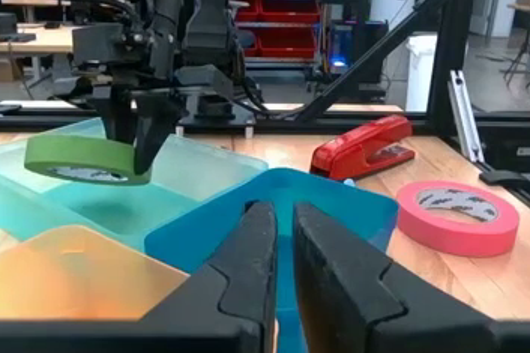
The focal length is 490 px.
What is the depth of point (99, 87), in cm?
46.1
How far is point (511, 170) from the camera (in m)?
0.787
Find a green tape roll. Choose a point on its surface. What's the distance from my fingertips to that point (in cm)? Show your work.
Where the fingertips would meet: at (288, 228), depth ≈ 11.0 cm
Green tape roll: at (74, 158), depth ≈ 41.9 cm
Ahead = object depth - fingertip depth = 41.9 - 11.0 = 30.9 cm
Right of the fingertips ≈ -15.6 cm
Down from the fingertips ≈ -0.6 cm
Distance = √(ahead² + right² + down²) = √(30.9² + (-15.6)² + (-0.6)²) = 34.6 cm
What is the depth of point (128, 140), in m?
0.467
